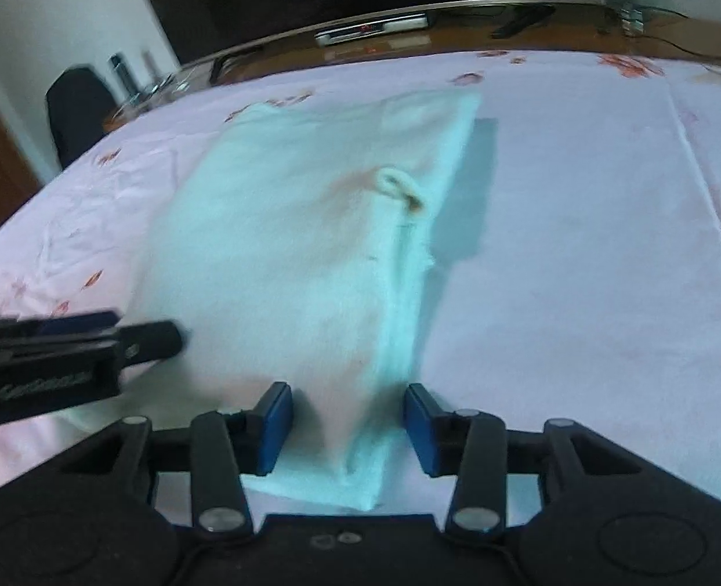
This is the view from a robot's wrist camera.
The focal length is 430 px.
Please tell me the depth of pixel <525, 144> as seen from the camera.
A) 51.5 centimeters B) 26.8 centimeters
B

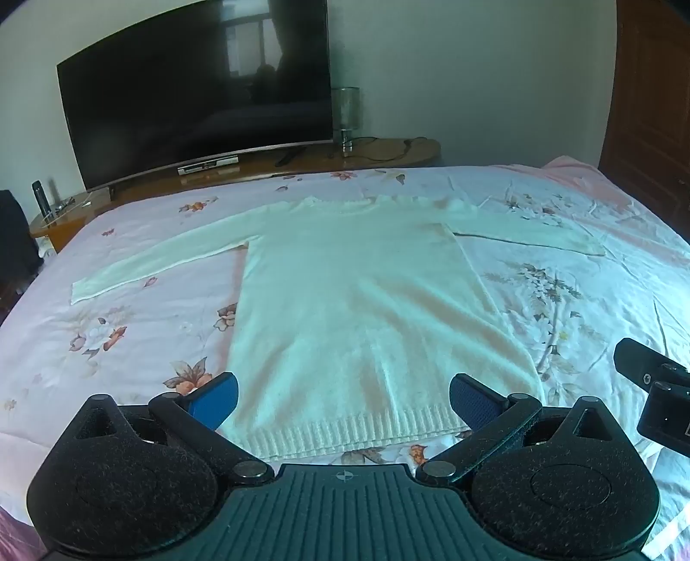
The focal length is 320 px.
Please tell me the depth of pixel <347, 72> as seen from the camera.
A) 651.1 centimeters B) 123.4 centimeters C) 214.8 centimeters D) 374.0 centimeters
B

